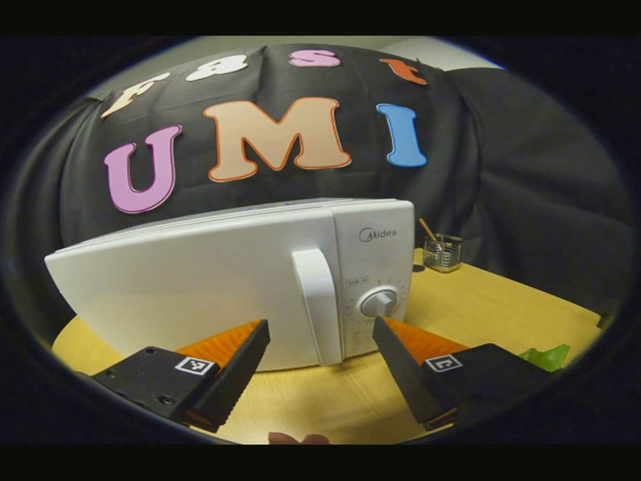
- What's the 3D distance point (308, 351) to point (472, 363)?
- Around 18.3 centimeters.
- is point (212, 196) behind point (308, 351) depth-wise
Yes or no?
- Yes.
- Depth estimate for point (278, 200), please.
- Around 51.4 centimeters.
- Need the farther of point (403, 99) and point (188, 150) from the camera.
- Point (403, 99).
- Is point (254, 143) or point (472, 363) the nearer one?
- Point (472, 363).
